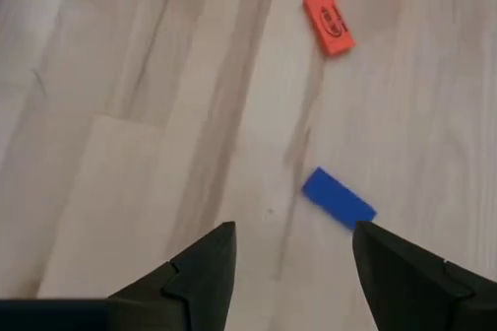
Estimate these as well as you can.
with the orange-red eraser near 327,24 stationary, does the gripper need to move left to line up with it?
nope
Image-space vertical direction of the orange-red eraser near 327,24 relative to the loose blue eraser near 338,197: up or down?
up
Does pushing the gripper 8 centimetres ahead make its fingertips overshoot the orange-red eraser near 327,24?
nope
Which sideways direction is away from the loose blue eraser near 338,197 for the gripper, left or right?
left
